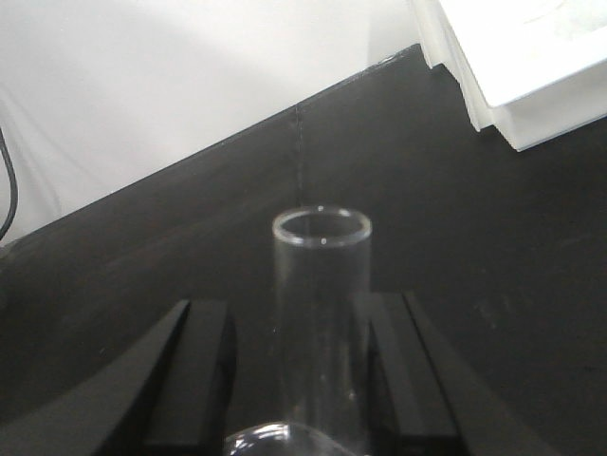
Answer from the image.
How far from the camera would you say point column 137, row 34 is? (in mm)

531 millimeters

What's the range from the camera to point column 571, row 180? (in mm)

289 millimeters

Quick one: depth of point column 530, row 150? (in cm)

32.6 centimeters

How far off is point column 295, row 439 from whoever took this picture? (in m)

0.113 meters

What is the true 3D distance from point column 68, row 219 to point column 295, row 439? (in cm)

65.3 centimeters

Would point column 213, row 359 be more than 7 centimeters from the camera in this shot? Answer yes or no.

Yes

